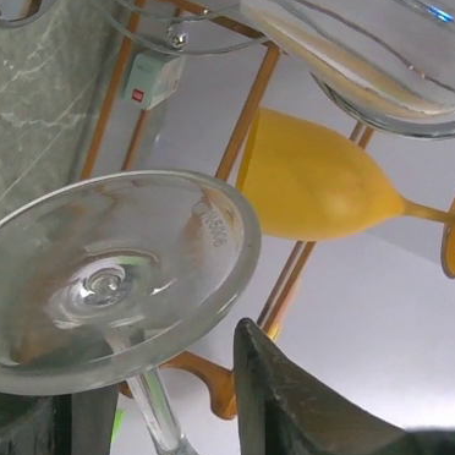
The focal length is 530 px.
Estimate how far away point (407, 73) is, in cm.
18.0
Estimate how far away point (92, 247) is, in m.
0.13
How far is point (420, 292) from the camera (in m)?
0.99
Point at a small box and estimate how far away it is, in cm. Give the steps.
Pixel: (154, 76)
Opposite edges: (144, 109), (161, 53)
Size in the image = √((161 - 144)² + (109 - 53)²) = 59 px
Real size ≈ 6.3 cm
Depth = focal length · real size / size in the image = 530 · 6.3 / 59 = 56.6 cm
